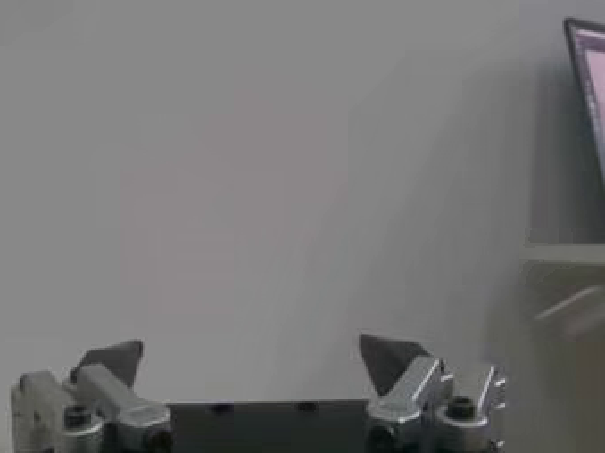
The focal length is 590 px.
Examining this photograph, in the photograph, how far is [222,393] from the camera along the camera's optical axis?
1.992 ft

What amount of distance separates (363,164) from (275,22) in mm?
183

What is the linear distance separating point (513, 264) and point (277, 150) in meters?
0.319

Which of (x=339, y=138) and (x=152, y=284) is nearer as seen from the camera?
(x=152, y=284)

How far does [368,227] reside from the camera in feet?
2.195

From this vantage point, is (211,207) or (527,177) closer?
(211,207)

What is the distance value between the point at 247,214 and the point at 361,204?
13.2 centimetres

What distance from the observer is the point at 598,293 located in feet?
2.068

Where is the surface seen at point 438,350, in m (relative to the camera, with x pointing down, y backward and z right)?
(0.142, -0.694, 0.153)

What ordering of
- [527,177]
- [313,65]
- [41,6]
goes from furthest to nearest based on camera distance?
[527,177]
[313,65]
[41,6]

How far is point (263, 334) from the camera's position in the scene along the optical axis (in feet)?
2.051

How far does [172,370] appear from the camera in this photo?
592 millimetres

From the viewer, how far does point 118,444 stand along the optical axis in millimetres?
144

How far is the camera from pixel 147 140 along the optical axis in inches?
23.21

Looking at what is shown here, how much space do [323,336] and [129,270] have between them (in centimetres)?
22.1

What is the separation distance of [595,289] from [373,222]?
232mm

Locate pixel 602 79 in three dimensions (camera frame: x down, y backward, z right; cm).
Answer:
(-16.9, -71.4, 34.2)

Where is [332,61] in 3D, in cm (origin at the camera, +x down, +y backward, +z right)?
(-18.3, -65.9, 3.2)

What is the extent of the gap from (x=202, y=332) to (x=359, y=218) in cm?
21.3

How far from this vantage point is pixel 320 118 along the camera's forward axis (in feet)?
2.141

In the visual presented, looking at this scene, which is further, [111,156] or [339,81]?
[339,81]

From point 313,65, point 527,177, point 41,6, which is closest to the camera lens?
point 41,6

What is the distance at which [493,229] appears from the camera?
72.2cm
